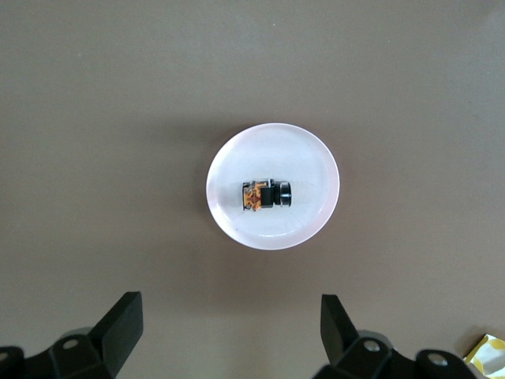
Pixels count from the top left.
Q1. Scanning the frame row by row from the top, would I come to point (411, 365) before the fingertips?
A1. No.

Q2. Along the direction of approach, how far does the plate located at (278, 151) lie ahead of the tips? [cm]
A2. Still 26.8 cm.

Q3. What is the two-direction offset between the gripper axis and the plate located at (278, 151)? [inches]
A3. In the tool frame, pointing the fingers straight at the plate located at (278, 151) calls for a shift of 1.8 in right and 3.3 in up.

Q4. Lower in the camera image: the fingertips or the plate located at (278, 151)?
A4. The fingertips are lower in the camera image.

